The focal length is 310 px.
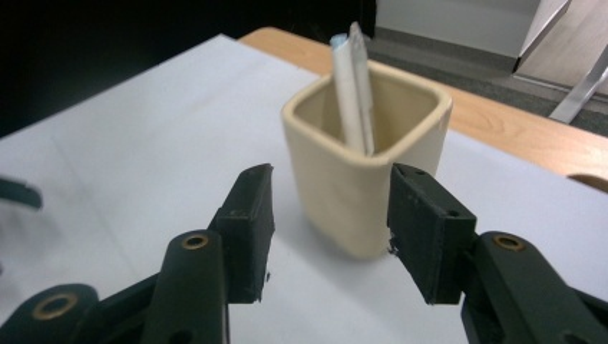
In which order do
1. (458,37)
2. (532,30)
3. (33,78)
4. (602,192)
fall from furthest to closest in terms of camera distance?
(458,37), (532,30), (33,78), (602,192)

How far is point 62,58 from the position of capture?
28.68 inches

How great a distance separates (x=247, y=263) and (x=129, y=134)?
36.4 centimetres

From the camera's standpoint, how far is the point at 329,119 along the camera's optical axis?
22.5cm

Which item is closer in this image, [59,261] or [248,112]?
[59,261]

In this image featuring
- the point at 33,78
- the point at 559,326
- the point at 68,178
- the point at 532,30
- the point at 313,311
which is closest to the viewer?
the point at 559,326

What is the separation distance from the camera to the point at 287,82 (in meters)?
0.41

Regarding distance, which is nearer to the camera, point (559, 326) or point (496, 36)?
point (559, 326)

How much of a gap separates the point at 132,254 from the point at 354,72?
9.05 inches

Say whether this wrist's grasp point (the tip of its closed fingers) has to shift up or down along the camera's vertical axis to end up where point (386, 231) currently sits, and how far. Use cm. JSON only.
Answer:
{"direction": "down", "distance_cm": 3.2}

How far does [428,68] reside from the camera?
5.092ft

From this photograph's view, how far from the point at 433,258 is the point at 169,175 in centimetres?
29.7

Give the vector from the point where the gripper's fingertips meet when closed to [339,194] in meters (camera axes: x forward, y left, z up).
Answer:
(0.070, -0.012, -0.007)

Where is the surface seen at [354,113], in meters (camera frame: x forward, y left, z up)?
(0.204, -0.034, 0.038)

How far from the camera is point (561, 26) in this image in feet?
5.42

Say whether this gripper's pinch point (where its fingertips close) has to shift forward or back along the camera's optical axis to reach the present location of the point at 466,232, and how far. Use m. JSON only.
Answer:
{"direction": "back", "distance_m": 0.041}

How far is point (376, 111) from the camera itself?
0.736 feet

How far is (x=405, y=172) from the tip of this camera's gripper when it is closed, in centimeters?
2.9

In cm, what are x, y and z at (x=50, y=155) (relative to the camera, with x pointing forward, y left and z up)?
(36.4, 29.7, 1.9)

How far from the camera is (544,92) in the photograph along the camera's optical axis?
1.32m

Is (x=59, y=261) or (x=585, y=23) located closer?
(x=59, y=261)

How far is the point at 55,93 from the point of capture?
0.74m

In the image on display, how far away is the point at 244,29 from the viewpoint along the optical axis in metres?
1.15

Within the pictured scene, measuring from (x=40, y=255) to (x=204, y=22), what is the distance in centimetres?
92.2

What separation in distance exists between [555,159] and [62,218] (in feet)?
1.56

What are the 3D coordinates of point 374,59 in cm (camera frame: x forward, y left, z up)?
(166.1, -38.2, 59.8)

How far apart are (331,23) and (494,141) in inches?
48.92
